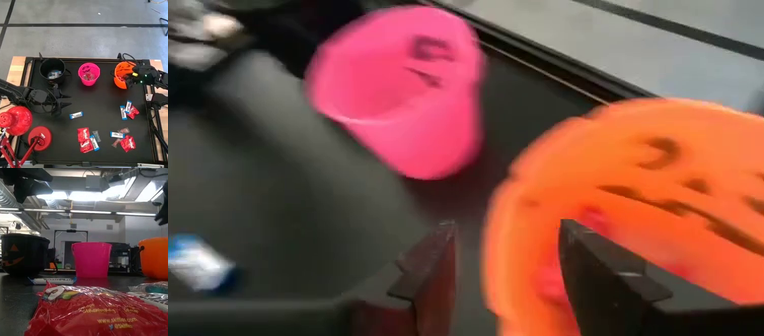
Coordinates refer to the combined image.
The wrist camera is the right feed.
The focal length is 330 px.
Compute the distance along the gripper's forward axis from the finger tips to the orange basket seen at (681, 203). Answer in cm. Counting only the direction the gripper points, the orange basket seen at (681, 203) is ahead of the jaw tips by 9.7 cm.
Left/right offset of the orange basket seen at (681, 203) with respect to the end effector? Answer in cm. In the left-right direction, the orange basket seen at (681, 203) is displaced from the claw by 12.1 cm right.
